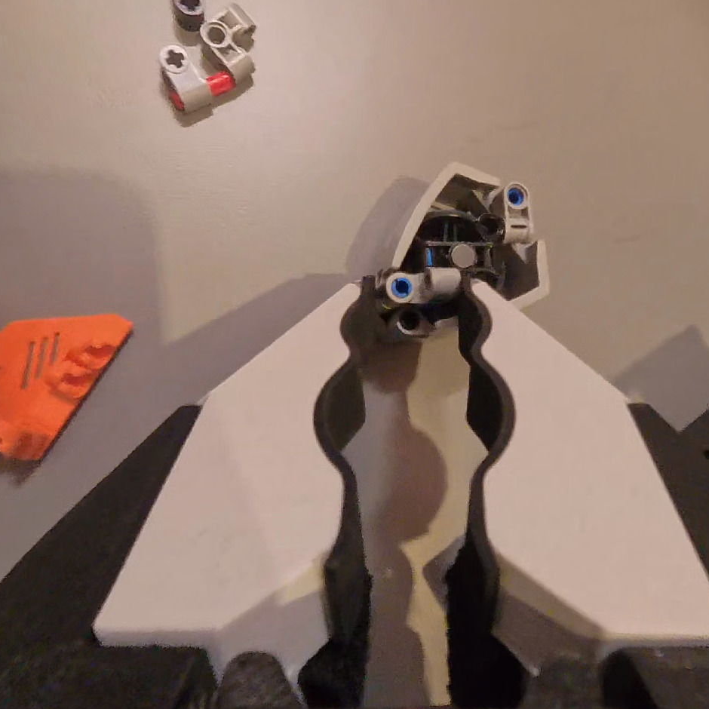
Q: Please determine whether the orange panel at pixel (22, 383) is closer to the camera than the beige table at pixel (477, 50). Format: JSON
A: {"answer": true}
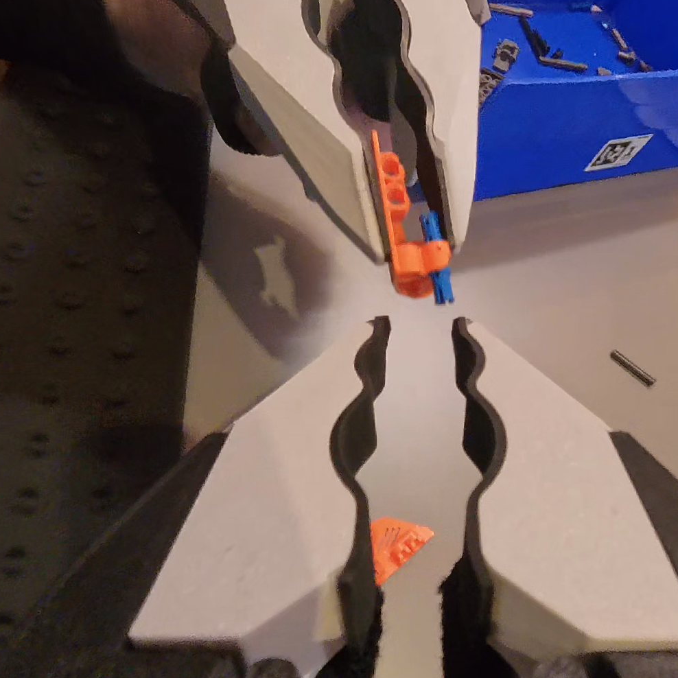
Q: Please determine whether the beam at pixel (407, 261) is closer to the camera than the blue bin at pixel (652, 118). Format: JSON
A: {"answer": true}
